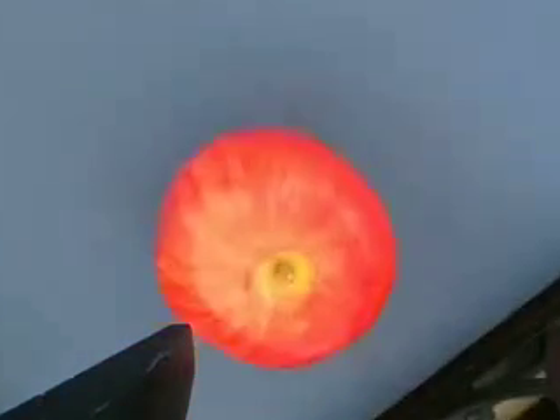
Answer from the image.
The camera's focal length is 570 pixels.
how far is the red round fruit at column 275, row 245 from the surface at column 522, row 314 in real life
In cm, please.
14.0

Looking at this photo, what's the depth of the red round fruit at column 275, row 245, in cm?
15.0

Looking at this photo, what's the depth of the surface at column 468, row 224, in cm?
22.3

Compute the norm of the vector from the surface at column 482, row 237 to the surface at column 338, row 322. In cm, please.
9.8

Would you say the surface at column 144, row 128 lies more than 40 cm from where the camera is? (Y/N)
N

Quick one: depth of the surface at column 482, row 237, in cm?
22.6

I need to know: is the surface at column 448, row 347 nearer the camera than the surface at column 338, row 322 is? (Y/N)
N

whether the surface at column 293, row 156 is farther from the viewer than the surface at column 522, row 314
(Y/N)
N

